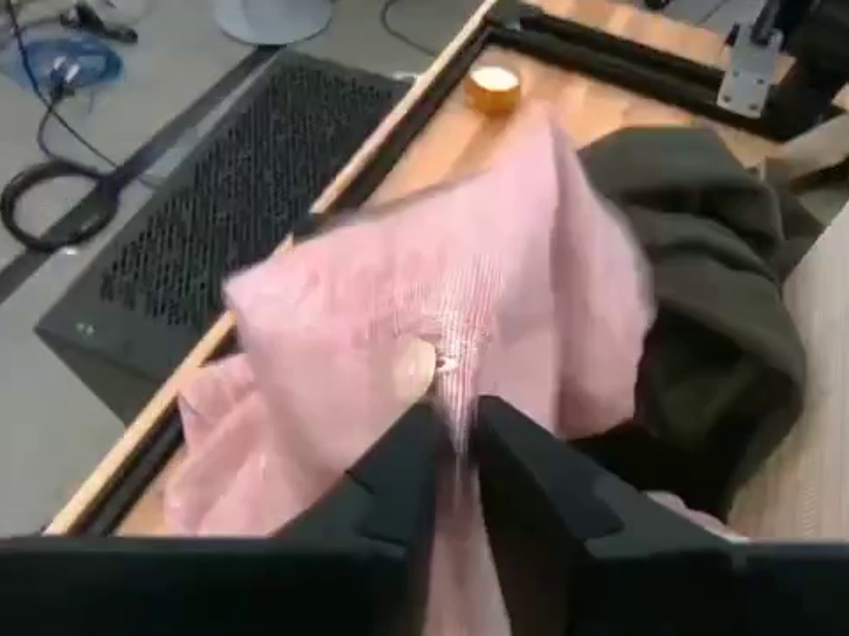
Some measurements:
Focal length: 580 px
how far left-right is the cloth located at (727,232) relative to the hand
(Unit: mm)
233 to the right
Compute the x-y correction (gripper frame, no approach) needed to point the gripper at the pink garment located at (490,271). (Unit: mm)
8 to the right / 21 up
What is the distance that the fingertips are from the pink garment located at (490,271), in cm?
4.1
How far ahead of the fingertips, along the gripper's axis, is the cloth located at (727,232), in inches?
13.5
